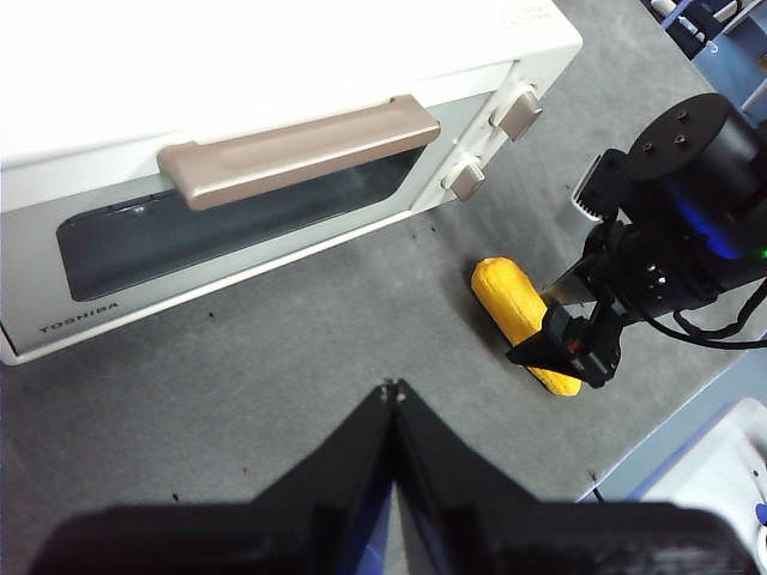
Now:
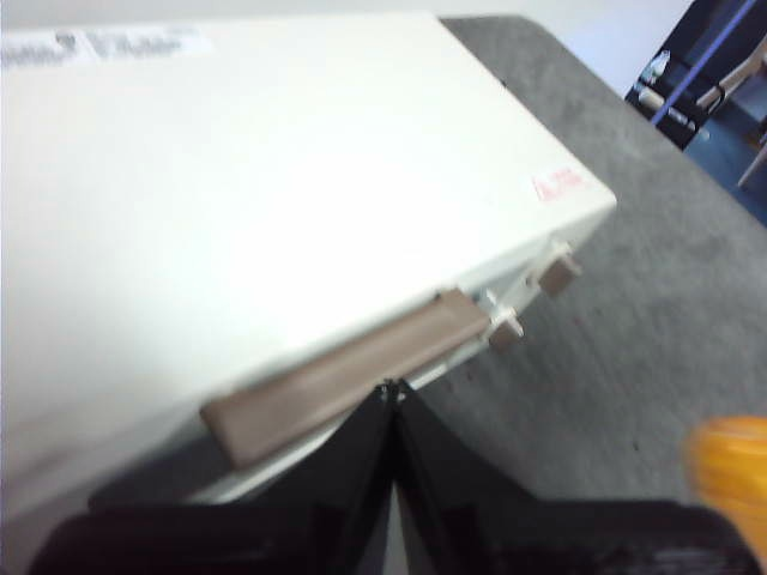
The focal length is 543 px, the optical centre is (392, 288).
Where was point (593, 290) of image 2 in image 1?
[566, 167]
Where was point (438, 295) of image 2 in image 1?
[392, 99]
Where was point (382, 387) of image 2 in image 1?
on the gripper
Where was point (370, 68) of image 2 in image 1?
out of view
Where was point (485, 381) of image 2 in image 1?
[448, 235]
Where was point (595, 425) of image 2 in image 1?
[546, 284]
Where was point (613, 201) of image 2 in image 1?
[579, 45]
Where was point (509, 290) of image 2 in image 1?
[471, 128]
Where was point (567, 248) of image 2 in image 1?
[531, 89]
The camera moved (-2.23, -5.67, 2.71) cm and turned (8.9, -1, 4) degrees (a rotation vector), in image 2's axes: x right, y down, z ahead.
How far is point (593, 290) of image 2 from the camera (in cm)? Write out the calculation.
Same point in image 1: (566, 167)
Lens distortion: small
Corrected for the turn = (566, 167) rotated by (-8.9, 1, -4) degrees = (566, 241)
Disparity in y = 241 − 290 = -49 px
Pixels from centre = 241 − 288 = -47 px
Depth = (focal length × move down − pixels from centre × move ahead) ÷ disparity = (543 × (-5.67) − (-47) × 2.71) ÷ (-49) = (-3078.81 − (-127.37)) ÷ (-49) = -2951.44 ÷ (-49) = 60.2 cm
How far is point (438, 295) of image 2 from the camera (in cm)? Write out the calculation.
Same point in image 1: (392, 99)
Lens distortion: small
Corrected for the turn = (392, 99) rotated by (-8.9, 1, -4) degrees = (392, 189)
Disparity in y = 189 − 295 = -106 px
Pixels from centre = 189 − 288 = -99 px
Depth = (focal length × move down − pixels from centre × move ahead) ÷ disparity = (543 × (-5.67) − (-99) × 2.71) ÷ (-106) = (-3078.81 − (-268.29)) ÷ (-106) = -2810.52 ÷ (-106) = 26.5 cm
